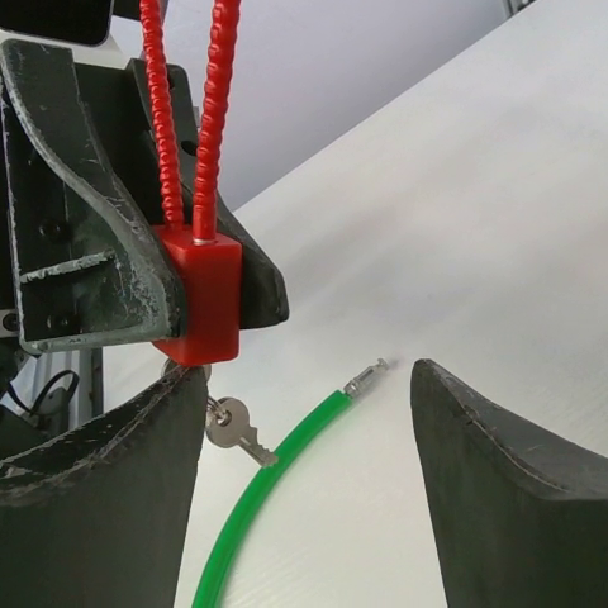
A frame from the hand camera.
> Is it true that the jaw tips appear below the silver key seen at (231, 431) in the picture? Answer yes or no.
No.
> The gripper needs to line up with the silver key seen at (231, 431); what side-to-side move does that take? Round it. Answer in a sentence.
It comes to 2 cm left.
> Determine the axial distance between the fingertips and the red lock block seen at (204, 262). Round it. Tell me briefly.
1 cm ahead.
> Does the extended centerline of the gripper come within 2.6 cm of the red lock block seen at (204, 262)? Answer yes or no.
No.
